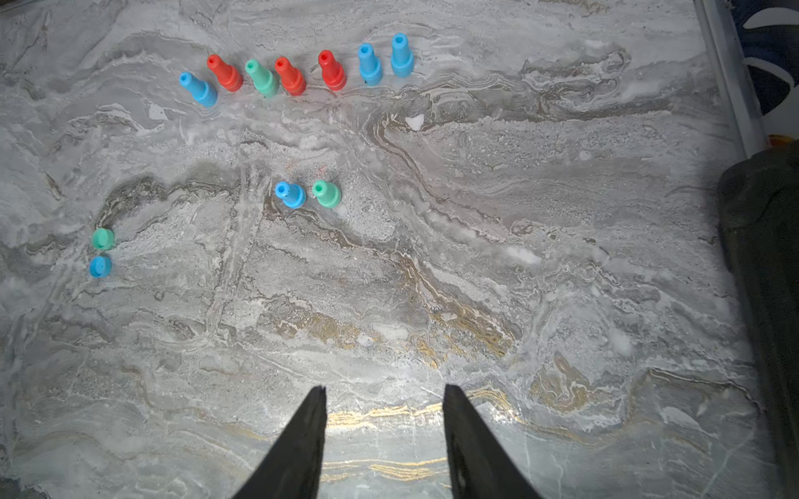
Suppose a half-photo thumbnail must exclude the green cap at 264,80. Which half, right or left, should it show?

right

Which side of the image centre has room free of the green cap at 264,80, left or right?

right

